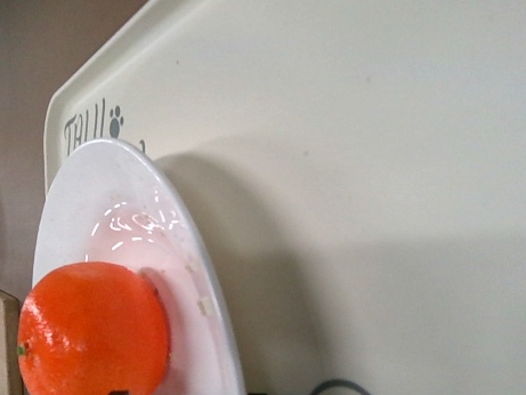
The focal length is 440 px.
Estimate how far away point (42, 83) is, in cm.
38.2
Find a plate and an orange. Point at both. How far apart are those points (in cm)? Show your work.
Plate: pixel (113, 209), depth ≈ 22.9 cm
Orange: pixel (92, 327), depth ≈ 18.1 cm
Gap in the image plane ≈ 5.3 cm
Depth gap = 22.9 - 18.1 = 4.8 cm
Total distance = √(gap in the image plane² + depth gap²) = √(5.3² + 4.8²) = 7.2 cm
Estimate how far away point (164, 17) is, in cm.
20.4
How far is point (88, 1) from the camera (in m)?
0.292
